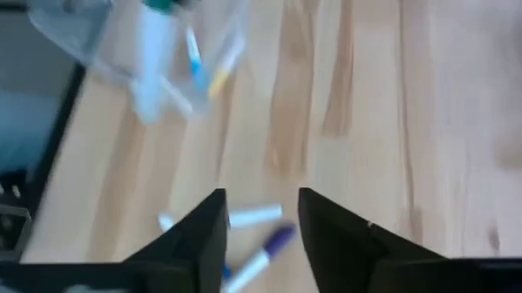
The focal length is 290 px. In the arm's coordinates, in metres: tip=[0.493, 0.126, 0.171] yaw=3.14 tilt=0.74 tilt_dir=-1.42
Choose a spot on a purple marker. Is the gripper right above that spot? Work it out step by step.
Purple marker: at (282, 235)
Going straight down, the gripper lands at: (278, 240)
Offset right in the image ≈ 0.004 m
Offset up in the image ≈ 0.004 m
Image right, in the arm's axes = (cos(yaw), sin(yaw)) = (cos(3.14), sin(3.14)) = (-1.000, 0.002)
Image up, in the arm's axes = (-sin(yaw), cos(yaw)) = (-0.002, -1.000)
Move = offset right * image right + offset up * image up = 0.004 * (-1.000, 0.002) + 0.004 * (-0.002, -1.000) = (-0.004, -0.004) m
New position = tip + move = (0.493, 0.126) + (-0.004, -0.004) = (0.489, 0.122) m
Distance to move = sqrt((-0.004)^2 + (-0.004)^2) = 0.006 m
Lined up (within 0.02 m)? 0.006 < 0.02, so yes
